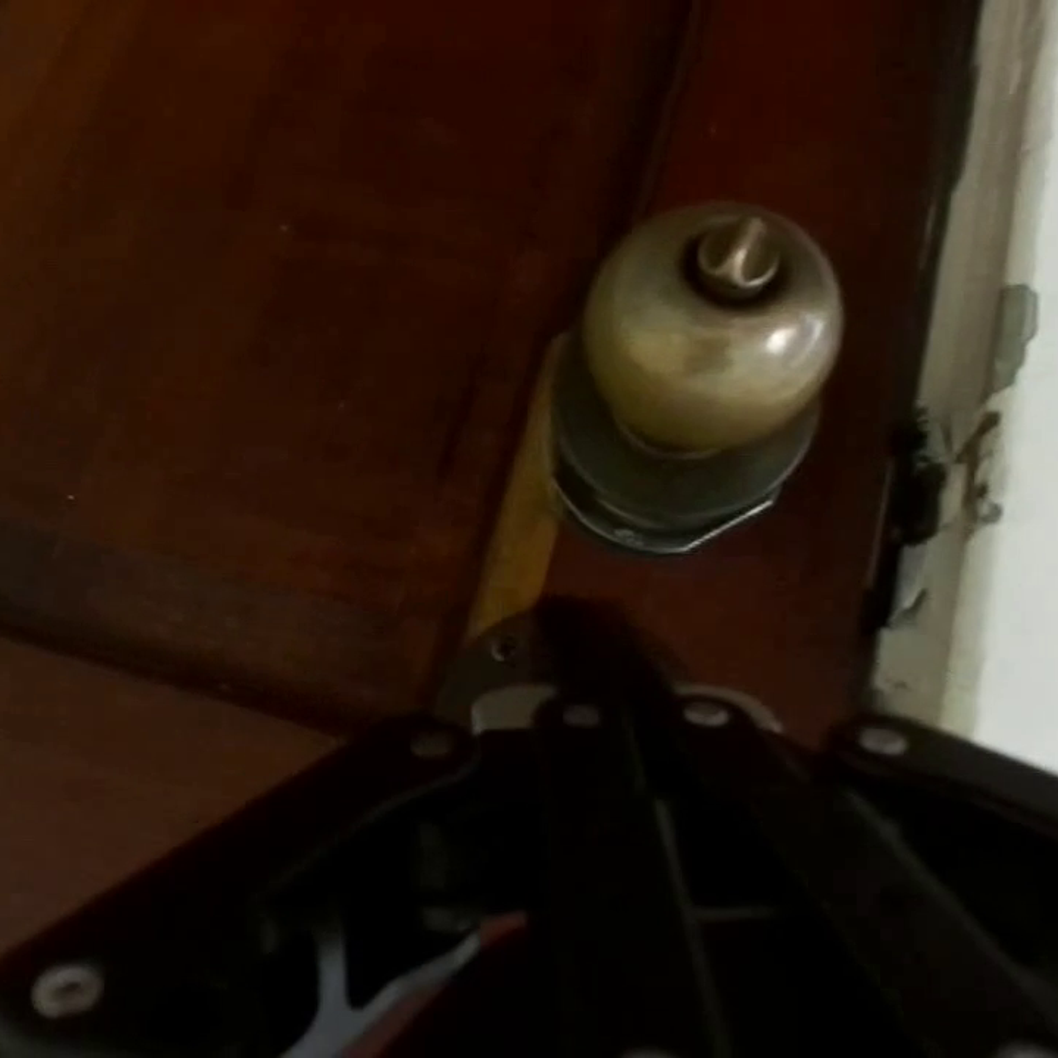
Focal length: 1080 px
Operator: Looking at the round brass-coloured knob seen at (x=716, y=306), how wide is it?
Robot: The round brass-coloured knob seen at (x=716, y=306) is roughly 50 millimetres across.
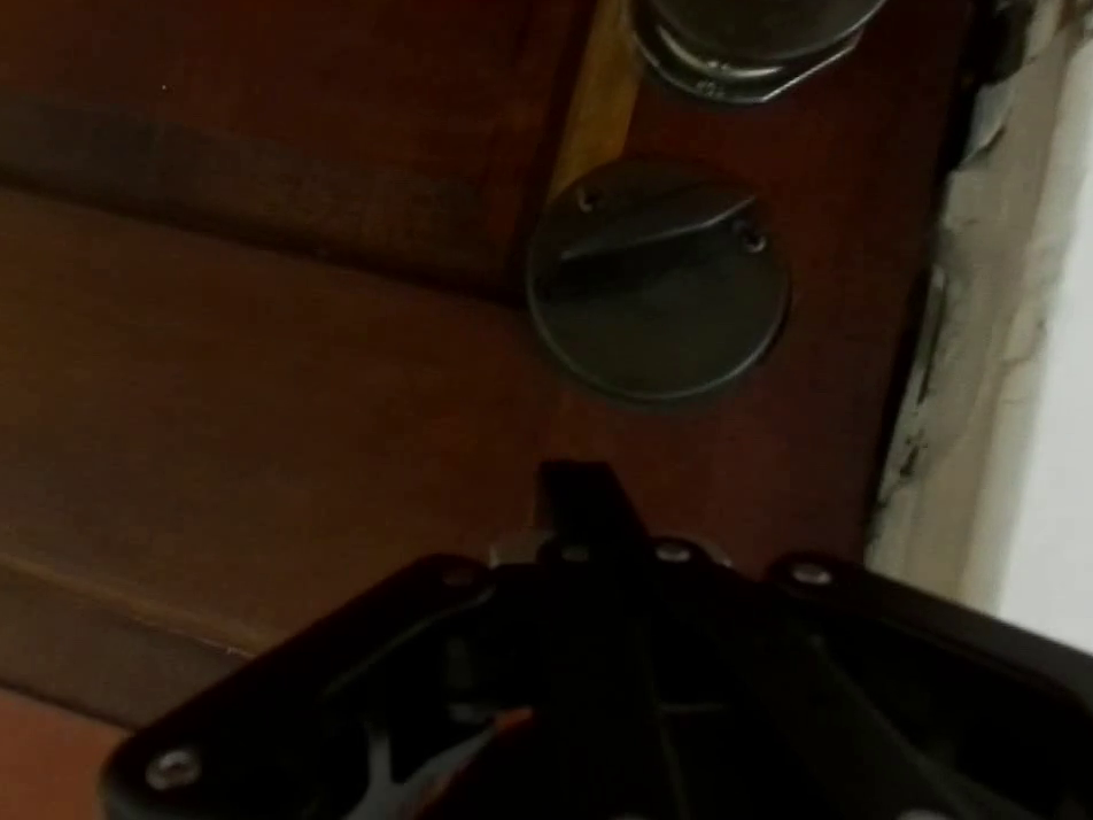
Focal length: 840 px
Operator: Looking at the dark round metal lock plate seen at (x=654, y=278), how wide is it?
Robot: The dark round metal lock plate seen at (x=654, y=278) is roughly 59 millimetres across.
